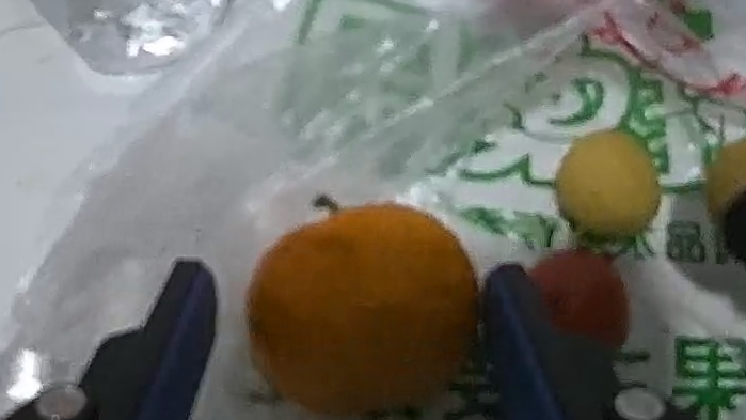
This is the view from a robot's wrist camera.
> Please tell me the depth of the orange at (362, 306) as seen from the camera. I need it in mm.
106 millimeters or so.
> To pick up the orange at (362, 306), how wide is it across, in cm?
I'd say 4.1 centimeters.
